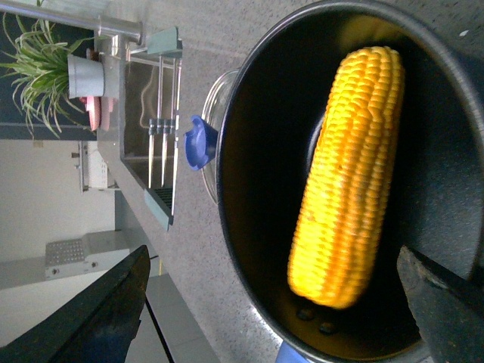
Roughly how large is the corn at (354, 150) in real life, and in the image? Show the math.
True span ~ 15.5 cm
Edge pixels: (322, 304), (377, 47)
Span in pixels = sqrt((377 - 322)**2 + (304 - 47)**2) = 263 px
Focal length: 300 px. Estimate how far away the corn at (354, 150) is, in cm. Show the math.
Distance = focal length * true span / span in pixels = 300 * 15.5 / 263 = 17.7 cm
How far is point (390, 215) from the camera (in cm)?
19.9
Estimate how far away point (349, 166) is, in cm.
17.2
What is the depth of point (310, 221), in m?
0.19
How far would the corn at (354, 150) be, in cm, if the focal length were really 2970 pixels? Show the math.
Distance = focal length * true span / span in pixels = 2970 * 15.5 / 263 = 175.0 cm
